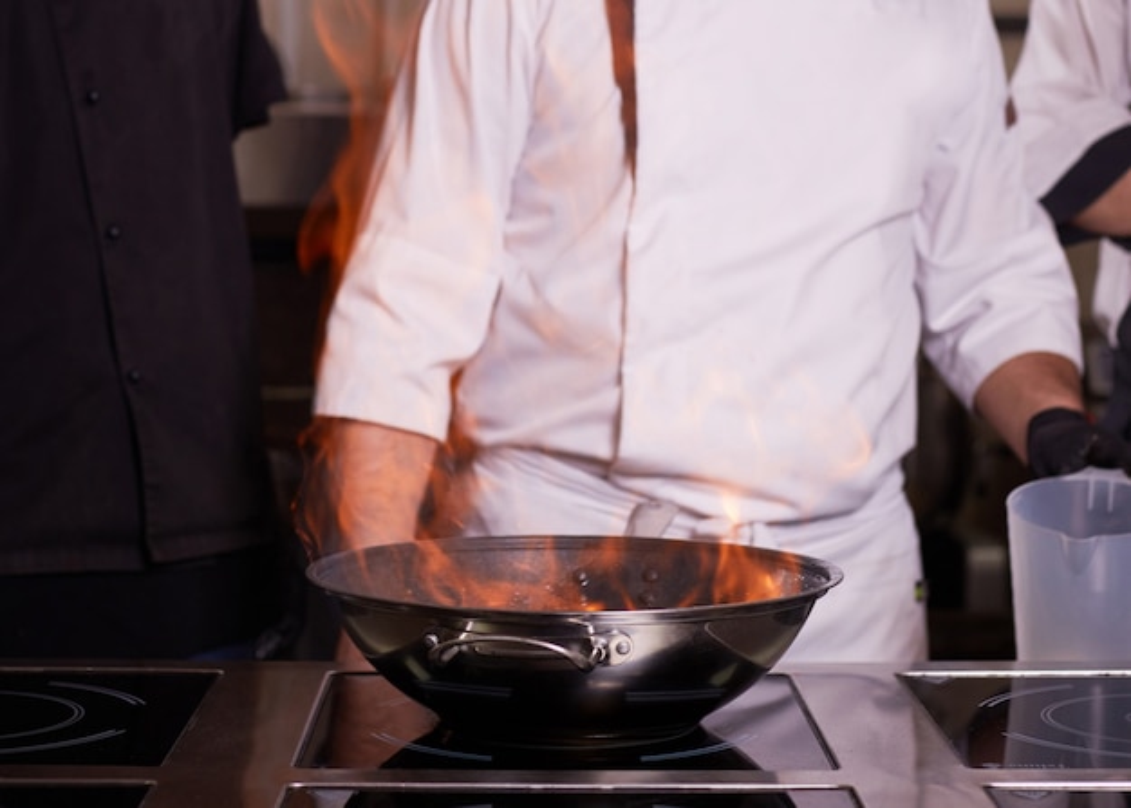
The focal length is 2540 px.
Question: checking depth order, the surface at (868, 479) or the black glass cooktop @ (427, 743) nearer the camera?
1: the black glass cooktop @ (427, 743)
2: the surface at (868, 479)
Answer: 1

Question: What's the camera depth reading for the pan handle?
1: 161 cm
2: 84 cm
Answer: 1

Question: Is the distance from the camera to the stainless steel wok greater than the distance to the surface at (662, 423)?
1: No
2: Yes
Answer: 1

